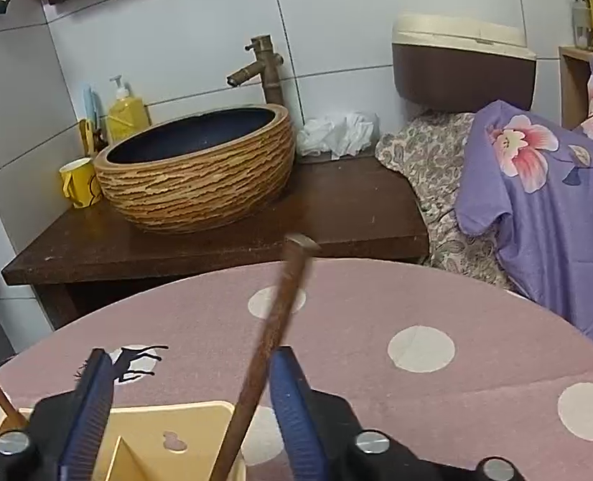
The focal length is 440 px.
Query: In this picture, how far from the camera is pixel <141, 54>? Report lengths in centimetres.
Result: 96.9
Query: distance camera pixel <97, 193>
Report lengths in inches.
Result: 39.1
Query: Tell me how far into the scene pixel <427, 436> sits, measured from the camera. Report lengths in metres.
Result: 0.338
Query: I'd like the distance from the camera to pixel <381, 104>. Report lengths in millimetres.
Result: 1011
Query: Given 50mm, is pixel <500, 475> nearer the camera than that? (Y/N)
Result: N
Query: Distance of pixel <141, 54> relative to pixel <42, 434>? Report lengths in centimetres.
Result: 107.3
